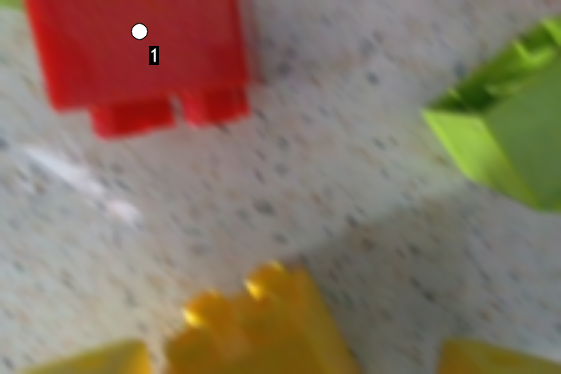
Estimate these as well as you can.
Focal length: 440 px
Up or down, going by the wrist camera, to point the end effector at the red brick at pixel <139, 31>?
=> Up
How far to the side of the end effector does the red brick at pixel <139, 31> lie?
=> Left by 23 mm
